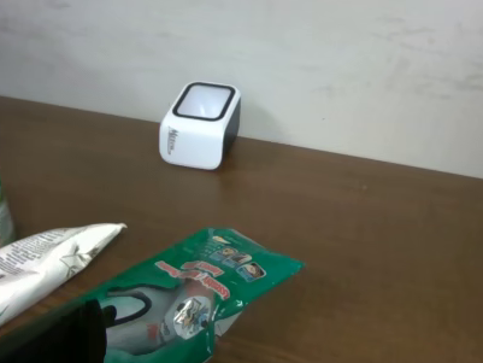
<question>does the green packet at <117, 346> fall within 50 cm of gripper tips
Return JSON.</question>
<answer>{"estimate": true}</answer>
